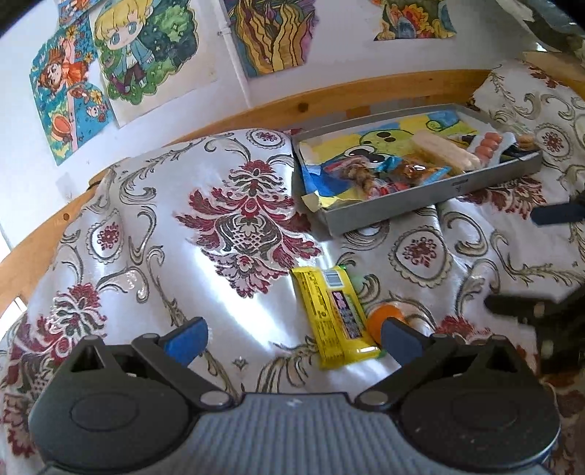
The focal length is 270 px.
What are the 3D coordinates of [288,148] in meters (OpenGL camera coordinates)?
(-0.010, 0.165, -0.403)

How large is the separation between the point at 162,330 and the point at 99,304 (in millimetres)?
78

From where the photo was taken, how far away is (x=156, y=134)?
19.93 inches

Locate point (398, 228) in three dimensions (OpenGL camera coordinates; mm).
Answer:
(121, 30, -302)

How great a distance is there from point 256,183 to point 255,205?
35 mm

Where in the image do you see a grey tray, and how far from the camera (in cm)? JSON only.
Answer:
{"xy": [439, 194], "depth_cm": 27.5}

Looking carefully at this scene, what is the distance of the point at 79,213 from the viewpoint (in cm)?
30.3

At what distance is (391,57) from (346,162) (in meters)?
0.336

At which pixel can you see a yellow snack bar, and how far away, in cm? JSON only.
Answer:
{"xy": [335, 315], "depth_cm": 22.8}

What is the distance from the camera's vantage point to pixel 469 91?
43.2cm

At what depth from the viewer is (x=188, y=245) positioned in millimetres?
251

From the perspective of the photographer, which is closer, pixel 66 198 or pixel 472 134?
pixel 472 134

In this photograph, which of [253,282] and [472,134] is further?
[472,134]

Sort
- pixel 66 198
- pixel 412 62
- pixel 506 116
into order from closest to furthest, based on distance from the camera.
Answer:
pixel 506 116 → pixel 412 62 → pixel 66 198

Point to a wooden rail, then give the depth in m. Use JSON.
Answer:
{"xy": [366, 95], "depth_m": 0.449}

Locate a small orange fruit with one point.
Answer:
(380,318)

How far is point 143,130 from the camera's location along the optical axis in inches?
19.52

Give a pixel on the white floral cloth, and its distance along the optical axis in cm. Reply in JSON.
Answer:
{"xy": [146, 238], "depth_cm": 24.6}

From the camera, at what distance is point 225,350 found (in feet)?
0.603

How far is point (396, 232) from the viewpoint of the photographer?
0.300 metres

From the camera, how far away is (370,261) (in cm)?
28.4

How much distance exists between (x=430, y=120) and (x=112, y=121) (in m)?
0.692
